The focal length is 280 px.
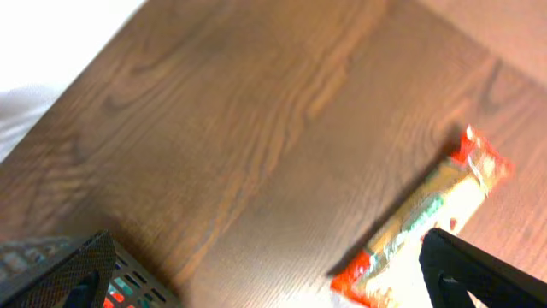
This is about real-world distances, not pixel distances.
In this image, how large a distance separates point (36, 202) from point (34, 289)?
49.8 cm

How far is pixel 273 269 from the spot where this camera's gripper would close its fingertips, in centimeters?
35.4

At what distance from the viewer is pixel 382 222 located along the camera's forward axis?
1.390 ft

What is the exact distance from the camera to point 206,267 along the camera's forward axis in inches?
16.58

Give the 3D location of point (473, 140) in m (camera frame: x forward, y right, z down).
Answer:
(0.403, 0.298, -0.018)

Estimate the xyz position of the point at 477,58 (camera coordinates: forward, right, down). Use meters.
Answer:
(0.450, 0.338, -0.154)

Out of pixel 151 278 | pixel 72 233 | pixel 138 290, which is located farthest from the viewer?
pixel 72 233

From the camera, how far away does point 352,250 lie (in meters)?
0.420

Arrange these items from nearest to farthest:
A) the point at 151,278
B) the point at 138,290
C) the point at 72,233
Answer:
the point at 138,290
the point at 151,278
the point at 72,233

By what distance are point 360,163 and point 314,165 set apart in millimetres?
71

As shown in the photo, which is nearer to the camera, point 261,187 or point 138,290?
point 138,290

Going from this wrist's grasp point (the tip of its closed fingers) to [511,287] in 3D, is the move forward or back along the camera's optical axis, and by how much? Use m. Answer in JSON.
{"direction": "back", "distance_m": 0.036}

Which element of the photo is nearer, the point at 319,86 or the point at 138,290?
the point at 138,290

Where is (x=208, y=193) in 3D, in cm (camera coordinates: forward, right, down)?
(43.4, -9.8, 6.4)

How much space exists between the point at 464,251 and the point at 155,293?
40.6cm

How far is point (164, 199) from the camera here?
1.424ft

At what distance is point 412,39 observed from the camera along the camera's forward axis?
1.497ft

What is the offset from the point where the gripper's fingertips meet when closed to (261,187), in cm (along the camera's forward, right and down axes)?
(33.8, -1.4, 2.0)

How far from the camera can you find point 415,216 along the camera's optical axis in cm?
39.0

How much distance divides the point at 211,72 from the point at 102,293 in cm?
41.2

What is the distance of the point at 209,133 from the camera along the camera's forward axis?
445mm

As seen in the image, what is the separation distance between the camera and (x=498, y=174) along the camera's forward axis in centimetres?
39.3

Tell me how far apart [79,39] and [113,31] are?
0.059 meters

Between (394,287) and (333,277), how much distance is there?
8.4 centimetres

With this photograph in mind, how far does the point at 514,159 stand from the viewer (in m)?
0.431

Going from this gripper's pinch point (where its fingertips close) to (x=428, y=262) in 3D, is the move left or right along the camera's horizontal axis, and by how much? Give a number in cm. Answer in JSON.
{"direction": "right", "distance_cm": 5.0}
